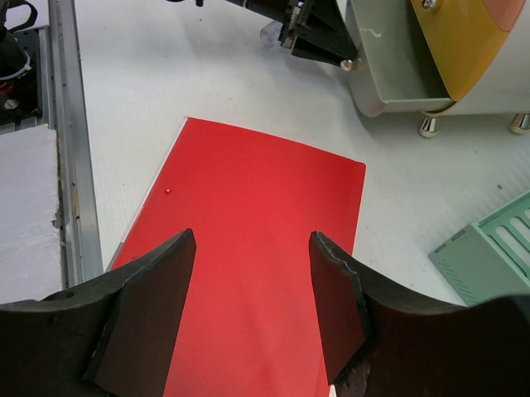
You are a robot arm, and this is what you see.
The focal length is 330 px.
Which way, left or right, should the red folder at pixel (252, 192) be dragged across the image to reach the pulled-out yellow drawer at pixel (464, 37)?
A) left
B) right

B

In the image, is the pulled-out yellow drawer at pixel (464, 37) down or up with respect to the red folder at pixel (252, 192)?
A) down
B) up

B

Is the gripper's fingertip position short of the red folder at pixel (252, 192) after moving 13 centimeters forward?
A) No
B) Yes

B

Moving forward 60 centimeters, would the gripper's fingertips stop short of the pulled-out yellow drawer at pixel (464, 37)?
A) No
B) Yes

A

